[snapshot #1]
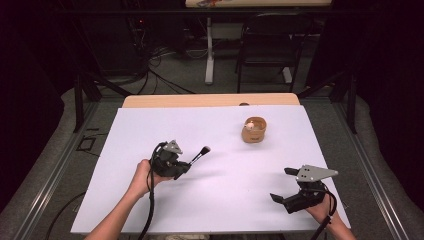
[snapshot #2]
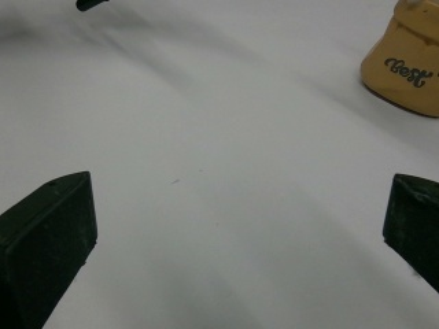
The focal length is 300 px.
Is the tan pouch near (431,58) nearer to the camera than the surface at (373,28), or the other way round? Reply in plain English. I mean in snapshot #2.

The tan pouch near (431,58), it seems.

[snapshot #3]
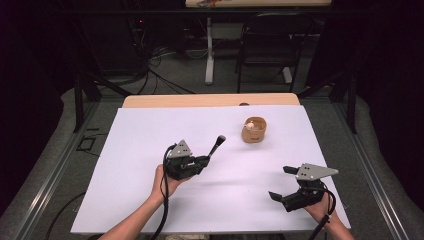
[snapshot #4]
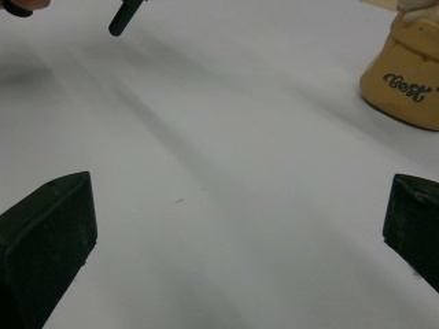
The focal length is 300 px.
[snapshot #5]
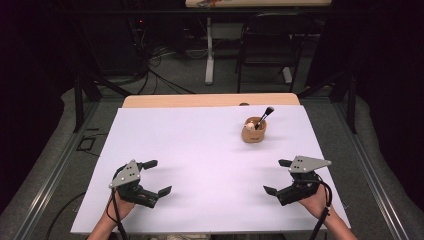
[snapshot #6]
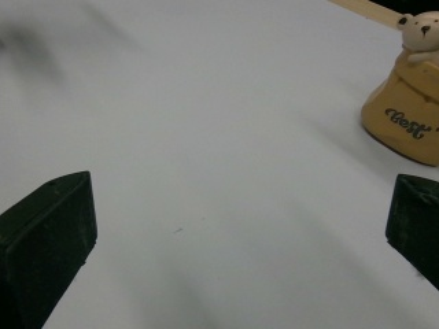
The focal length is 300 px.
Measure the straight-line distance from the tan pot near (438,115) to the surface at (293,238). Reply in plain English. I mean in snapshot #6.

About 0.13 meters apart.

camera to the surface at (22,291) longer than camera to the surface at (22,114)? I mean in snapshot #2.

No

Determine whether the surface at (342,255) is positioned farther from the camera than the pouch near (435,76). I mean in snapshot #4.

No

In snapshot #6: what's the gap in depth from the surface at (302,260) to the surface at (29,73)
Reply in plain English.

Just about 0.13 meters.

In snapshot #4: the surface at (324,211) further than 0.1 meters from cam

Yes

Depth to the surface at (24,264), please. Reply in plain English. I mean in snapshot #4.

0.06 meters.

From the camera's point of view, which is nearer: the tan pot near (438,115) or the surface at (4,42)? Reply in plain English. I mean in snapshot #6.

Closer: the tan pot near (438,115)

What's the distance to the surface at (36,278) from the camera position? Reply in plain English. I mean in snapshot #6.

Its depth is about 0.06 meters.

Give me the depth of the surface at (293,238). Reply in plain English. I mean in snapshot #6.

It's 0.20 meters away.

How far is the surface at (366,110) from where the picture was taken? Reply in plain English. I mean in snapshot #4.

About 0.26 meters.

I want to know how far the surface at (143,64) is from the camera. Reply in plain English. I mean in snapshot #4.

Approximately 0.32 meters.

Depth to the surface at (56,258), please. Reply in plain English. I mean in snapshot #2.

0.07 meters from the camera.

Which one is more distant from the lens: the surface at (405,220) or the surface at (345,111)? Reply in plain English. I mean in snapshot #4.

The surface at (345,111), it's more distant.

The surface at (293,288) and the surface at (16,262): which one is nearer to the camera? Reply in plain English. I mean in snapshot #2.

The surface at (16,262) is closest.

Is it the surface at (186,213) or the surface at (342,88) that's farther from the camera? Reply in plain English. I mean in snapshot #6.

The surface at (342,88) is further.

